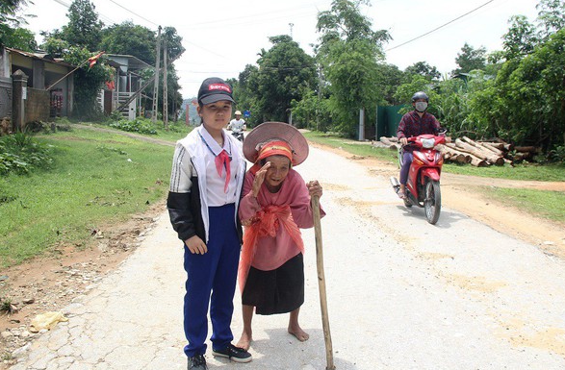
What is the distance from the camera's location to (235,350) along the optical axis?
143 inches

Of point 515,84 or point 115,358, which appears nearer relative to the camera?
point 115,358

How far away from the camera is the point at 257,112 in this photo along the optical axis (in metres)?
57.0

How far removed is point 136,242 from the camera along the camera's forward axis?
23.2ft

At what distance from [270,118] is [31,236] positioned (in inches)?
1991

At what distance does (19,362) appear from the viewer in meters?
3.56

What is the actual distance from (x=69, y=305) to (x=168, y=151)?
1683 cm

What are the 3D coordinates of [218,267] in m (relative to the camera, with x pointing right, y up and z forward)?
(-0.43, -0.55, 3.56)

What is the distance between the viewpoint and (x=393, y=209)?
363 inches

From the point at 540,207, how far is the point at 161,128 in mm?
29819

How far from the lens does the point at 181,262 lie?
6045 mm

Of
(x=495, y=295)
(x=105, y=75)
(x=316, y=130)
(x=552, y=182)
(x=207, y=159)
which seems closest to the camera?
(x=207, y=159)

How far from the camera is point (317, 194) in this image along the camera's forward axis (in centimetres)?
362

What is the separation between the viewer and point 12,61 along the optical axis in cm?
2432

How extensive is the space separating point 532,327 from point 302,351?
6.14 ft

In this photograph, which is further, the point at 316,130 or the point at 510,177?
the point at 316,130

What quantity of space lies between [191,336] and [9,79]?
56.4 ft

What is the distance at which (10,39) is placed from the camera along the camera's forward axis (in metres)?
12.5

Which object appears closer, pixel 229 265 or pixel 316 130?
pixel 229 265

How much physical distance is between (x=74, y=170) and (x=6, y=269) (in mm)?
7757

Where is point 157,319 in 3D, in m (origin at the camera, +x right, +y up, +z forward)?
(-1.02, -1.10, 4.32)

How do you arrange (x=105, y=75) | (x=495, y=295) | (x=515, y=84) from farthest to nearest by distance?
(x=105, y=75) > (x=515, y=84) > (x=495, y=295)

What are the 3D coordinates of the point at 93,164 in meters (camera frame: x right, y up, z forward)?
(-5.07, 0.54, 14.26)
